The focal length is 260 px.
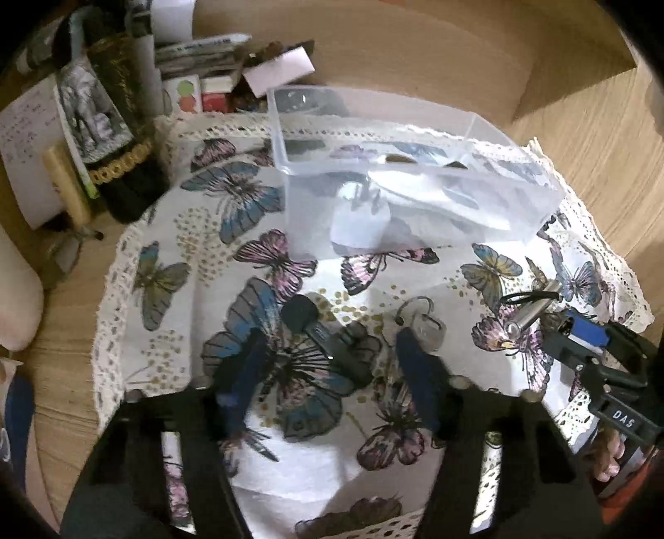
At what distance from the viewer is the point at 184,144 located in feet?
0.663

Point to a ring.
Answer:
(428, 328)

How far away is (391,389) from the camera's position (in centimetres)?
12.3

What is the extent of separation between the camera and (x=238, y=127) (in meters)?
0.216

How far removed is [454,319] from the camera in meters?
0.153

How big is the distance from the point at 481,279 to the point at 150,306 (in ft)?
0.772

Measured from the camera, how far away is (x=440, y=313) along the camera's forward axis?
0.506 feet

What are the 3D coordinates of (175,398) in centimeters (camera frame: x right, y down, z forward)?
(-5.2, 4.3, 6.5)

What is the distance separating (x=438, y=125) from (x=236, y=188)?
0.262 metres

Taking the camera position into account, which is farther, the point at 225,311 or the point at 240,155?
the point at 240,155

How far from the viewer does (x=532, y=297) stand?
16.9 cm

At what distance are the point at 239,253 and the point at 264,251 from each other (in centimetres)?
1.7

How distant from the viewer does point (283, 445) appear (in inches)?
3.91

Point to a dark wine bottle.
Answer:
[112, 125]

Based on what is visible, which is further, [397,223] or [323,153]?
[323,153]

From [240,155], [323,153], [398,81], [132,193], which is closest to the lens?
[132,193]

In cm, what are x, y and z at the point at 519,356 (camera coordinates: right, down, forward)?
(13.5, 6.4, 14.0)

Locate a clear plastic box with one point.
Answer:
[415,183]

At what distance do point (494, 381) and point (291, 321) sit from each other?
135 mm

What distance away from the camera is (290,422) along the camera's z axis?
107mm
